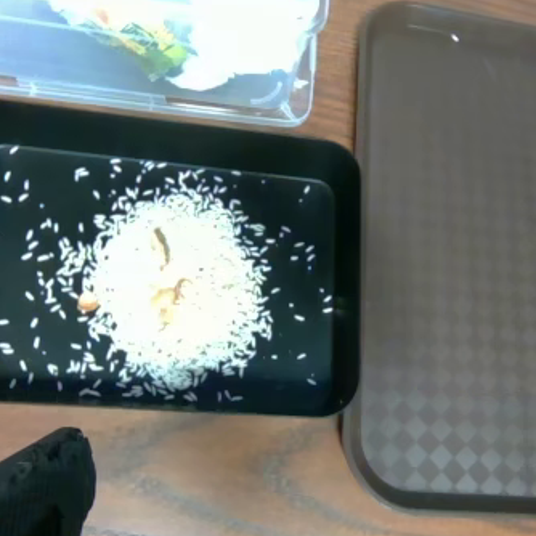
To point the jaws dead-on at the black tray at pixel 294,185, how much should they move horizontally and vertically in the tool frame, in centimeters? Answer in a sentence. It's 1.8 centimeters to the left and 4.4 centimeters down.
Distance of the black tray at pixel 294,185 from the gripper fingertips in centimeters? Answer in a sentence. That's about 31.2 centimeters.
